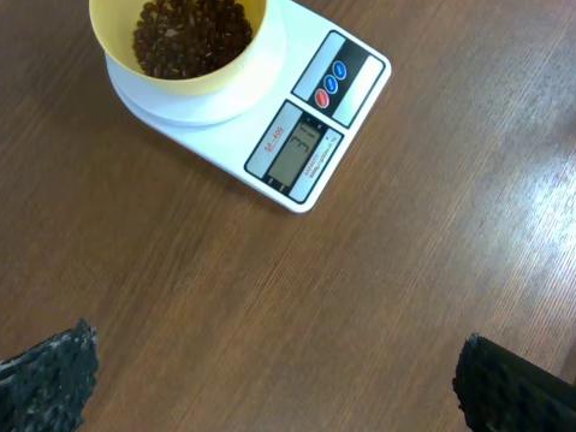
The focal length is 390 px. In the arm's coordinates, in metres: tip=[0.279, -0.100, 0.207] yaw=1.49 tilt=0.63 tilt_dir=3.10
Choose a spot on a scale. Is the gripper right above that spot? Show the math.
Scale: at (312, 131)
Spot straight below the gripper: (288, 306)
Offset right in the picture ≈ 0.018 m
Offset up in the picture ≈ 0.139 m
Picture right, in the arm's axes = (cos(yaw), sin(yaw)) = (cos(1.49), sin(1.49)) = (0.081, 0.997)
Picture up, in the arm's axes = (-sin(yaw), cos(yaw)) = (-0.997, 0.081)
Move = offset right × picture right + offset up × picture up = 0.018 × (0.081, 0.997) + 0.139 × (-0.997, 0.081) = (-0.137, 0.029) m
New position = tip + move = (0.279, -0.100) + (-0.137, 0.029) = (0.142, -0.071) m
Distance to move = √((-0.137)² + 0.029²) = 0.140 m
Lined up (within 0.02 m)? 0.140 ≥ 0.02, so no
